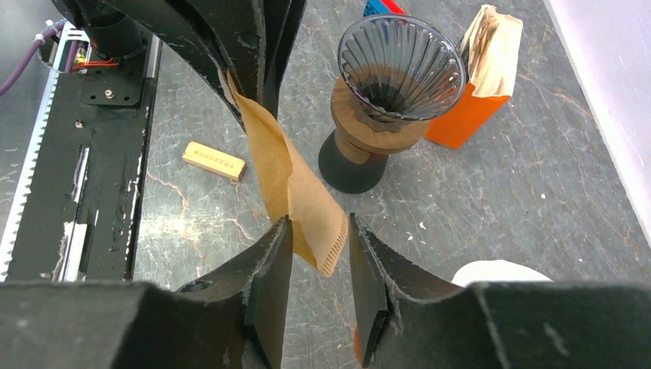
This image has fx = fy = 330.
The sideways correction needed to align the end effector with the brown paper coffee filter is 1.0 cm left.
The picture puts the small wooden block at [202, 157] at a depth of 41.4 cm.
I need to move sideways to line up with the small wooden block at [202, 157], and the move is 15.0 cm left.
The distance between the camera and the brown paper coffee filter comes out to 14.8 cm.
